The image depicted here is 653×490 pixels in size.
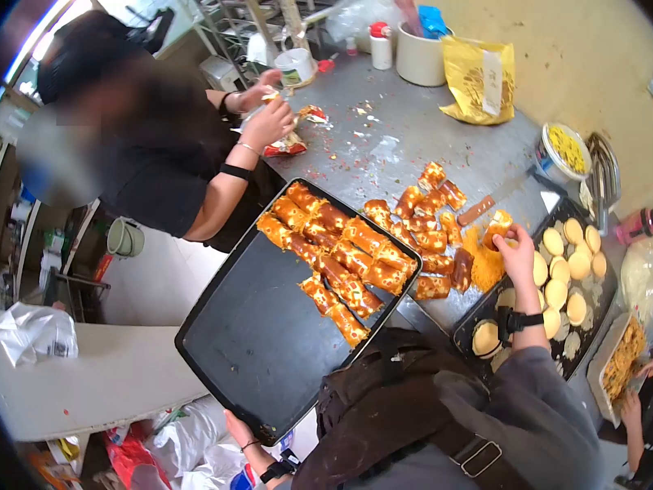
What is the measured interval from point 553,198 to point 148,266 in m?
2.452

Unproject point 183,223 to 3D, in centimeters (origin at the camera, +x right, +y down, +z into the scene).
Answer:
(-29.2, -4.5, 45.0)

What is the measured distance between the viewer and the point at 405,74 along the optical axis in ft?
2.330

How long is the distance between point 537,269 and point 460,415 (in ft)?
1.729

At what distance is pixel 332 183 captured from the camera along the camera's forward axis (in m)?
0.668

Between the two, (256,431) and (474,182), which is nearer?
(256,431)

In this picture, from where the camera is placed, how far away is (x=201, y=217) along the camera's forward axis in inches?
18.59

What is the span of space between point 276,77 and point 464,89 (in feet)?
1.661

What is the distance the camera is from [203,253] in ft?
5.707

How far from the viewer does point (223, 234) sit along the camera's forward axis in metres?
0.678

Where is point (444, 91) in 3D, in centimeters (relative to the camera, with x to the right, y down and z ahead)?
(39.3, -53.2, 67.4)

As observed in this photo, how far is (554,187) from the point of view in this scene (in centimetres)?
52.1

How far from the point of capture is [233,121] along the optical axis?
614 mm

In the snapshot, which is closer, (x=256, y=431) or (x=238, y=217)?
(x=256, y=431)

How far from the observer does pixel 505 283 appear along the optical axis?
19.06 inches

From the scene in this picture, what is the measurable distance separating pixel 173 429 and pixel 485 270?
47.06 inches

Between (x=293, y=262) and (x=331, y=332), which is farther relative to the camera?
(x=293, y=262)

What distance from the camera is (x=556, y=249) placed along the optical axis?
467 mm

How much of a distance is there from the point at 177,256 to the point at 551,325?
6.990ft

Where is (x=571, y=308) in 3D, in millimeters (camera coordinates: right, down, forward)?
(644, 164, 408)

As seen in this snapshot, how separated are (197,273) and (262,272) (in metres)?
1.403
